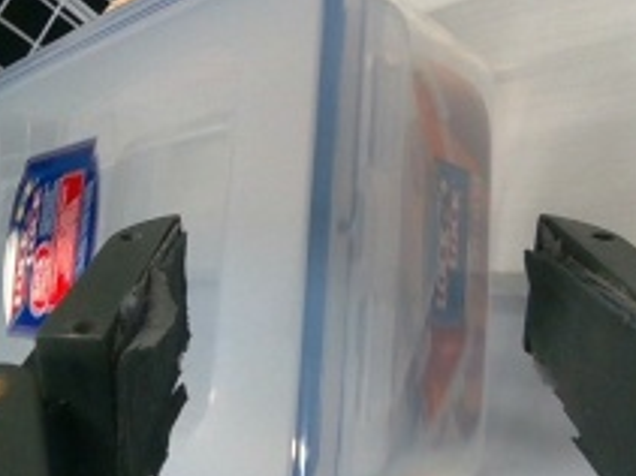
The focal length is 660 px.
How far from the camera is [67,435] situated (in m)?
0.066

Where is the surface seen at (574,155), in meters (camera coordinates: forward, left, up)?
(0.191, -0.074, 0.024)

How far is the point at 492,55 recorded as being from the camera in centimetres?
23.1

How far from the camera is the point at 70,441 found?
66mm

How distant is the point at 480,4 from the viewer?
248 millimetres

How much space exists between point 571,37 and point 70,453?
20.1cm

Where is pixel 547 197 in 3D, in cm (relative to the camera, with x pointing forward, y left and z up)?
(19.1, -6.6, 1.2)

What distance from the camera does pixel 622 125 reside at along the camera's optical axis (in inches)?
7.34

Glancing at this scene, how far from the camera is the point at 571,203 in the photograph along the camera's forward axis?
0.185 metres

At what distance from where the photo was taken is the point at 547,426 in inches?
6.40

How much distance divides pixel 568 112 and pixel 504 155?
2.2 centimetres

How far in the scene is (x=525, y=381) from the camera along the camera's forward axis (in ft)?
0.562
